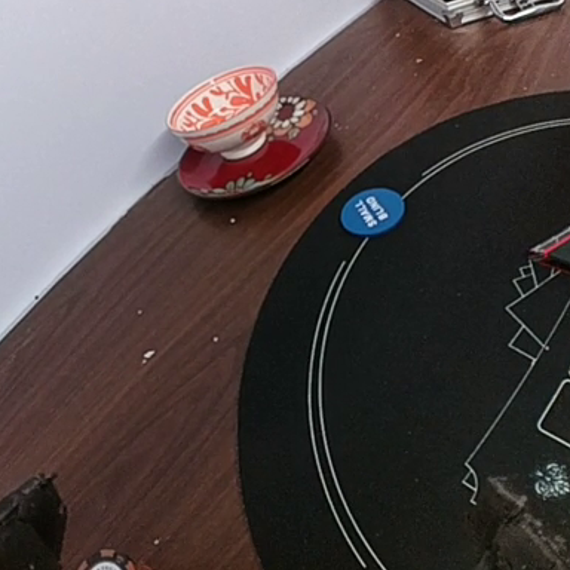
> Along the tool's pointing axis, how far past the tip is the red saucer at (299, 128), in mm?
426
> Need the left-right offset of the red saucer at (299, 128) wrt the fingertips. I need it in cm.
right 3.1
